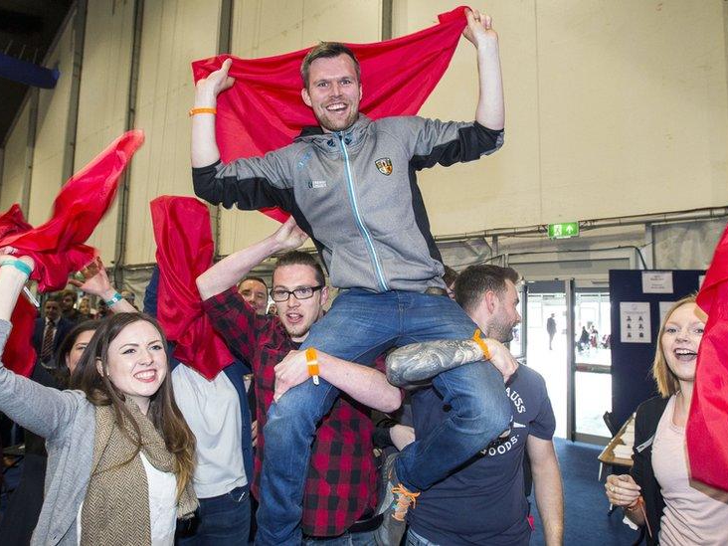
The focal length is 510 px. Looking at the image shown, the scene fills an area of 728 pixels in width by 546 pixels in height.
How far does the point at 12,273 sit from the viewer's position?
174cm

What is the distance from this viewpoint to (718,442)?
1.40 metres

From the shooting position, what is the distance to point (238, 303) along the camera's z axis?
239cm

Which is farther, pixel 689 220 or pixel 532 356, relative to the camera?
pixel 532 356

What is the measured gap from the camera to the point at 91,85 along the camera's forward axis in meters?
15.8

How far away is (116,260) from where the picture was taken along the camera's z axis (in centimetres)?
1410

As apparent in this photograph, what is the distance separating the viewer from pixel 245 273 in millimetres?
2420

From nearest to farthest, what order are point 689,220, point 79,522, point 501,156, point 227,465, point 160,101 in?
point 79,522 < point 227,465 < point 689,220 < point 501,156 < point 160,101

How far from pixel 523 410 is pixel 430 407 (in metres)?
0.39

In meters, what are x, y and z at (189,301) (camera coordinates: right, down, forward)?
(-0.81, 0.13, 2.42)

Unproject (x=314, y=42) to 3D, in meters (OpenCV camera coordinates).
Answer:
(-0.94, -4.43, 9.85)

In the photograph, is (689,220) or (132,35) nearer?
(689,220)

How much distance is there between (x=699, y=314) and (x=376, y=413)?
1.42m

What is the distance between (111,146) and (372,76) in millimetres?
1156

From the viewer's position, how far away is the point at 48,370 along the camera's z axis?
133 inches

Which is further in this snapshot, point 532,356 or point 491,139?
point 532,356

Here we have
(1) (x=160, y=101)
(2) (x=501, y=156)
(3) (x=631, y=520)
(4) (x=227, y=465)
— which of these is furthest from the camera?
(1) (x=160, y=101)

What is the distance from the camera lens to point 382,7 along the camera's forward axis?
8.57 metres

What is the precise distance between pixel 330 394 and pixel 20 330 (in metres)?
1.50

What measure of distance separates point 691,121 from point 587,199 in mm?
1414

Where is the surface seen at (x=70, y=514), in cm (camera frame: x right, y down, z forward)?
(-91, 75, 162)

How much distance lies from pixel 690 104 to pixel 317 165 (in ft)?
18.8

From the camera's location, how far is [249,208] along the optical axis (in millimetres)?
1947
